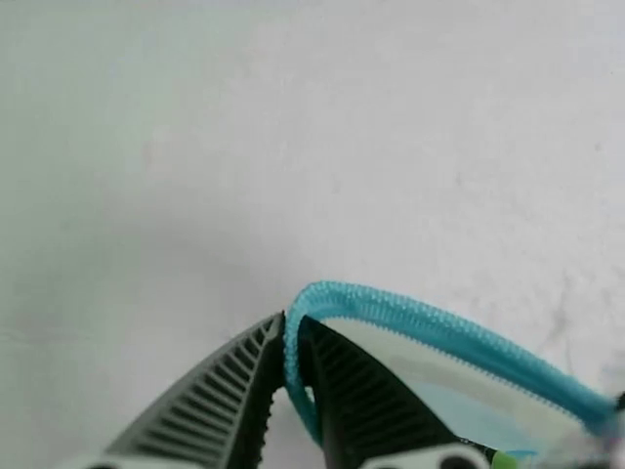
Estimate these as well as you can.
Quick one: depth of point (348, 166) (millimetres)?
295 millimeters
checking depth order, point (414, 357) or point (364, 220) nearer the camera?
Point (414, 357)
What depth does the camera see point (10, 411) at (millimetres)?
293 millimeters
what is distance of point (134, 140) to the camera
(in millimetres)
311 millimeters
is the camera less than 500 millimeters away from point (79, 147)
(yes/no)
Yes
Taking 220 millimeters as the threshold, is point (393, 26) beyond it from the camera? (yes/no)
Yes
